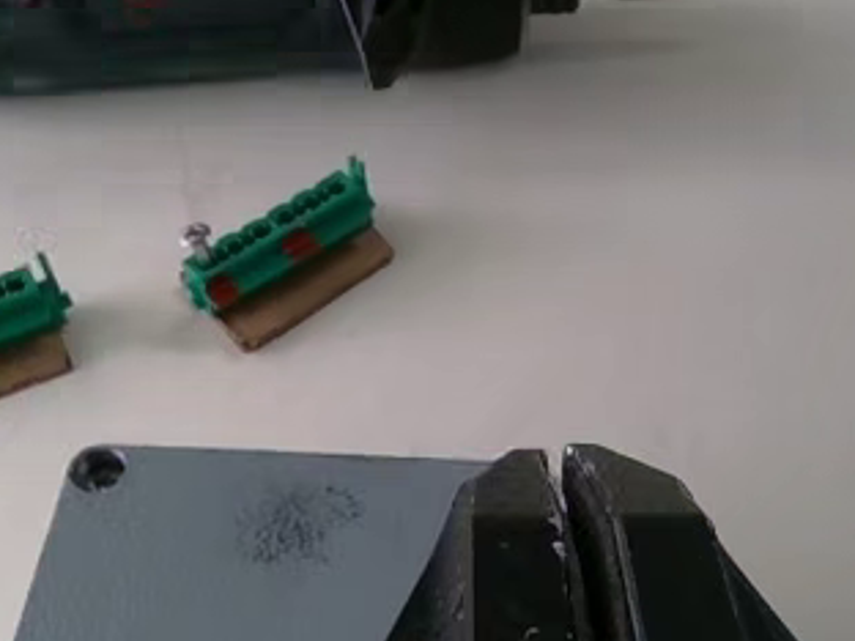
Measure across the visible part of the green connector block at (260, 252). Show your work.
Physical size ≈ 4.6 cm
Opposite edges: (189, 296), (365, 189)
Size in the image = √((365 - 189)² + (296 - 189)²) = 206 px
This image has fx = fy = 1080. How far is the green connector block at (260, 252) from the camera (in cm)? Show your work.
Depth = focal length · physical size / size in the image = 1080 · 4.6 / 206 = 24.1 cm
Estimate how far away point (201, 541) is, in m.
0.148
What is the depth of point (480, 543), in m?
0.073
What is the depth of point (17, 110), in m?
0.290
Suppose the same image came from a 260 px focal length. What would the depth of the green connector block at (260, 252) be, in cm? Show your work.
Depth = focal length · physical size / size in the image = 260 · 4.6 / 206 = 5.8 cm
